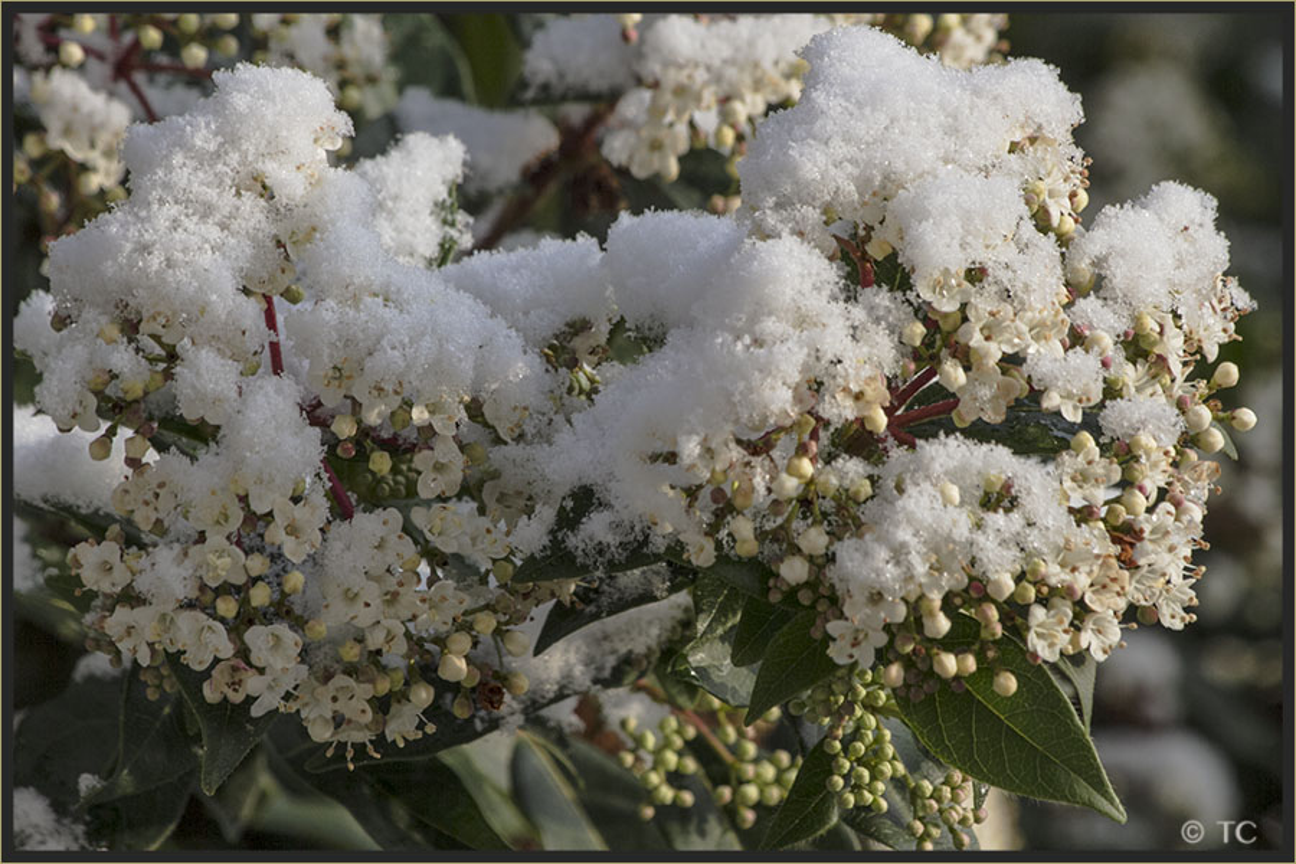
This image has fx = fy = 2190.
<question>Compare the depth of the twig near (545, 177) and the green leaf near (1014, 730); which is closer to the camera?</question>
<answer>The green leaf</answer>
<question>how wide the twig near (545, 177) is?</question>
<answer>4 millimeters</answer>
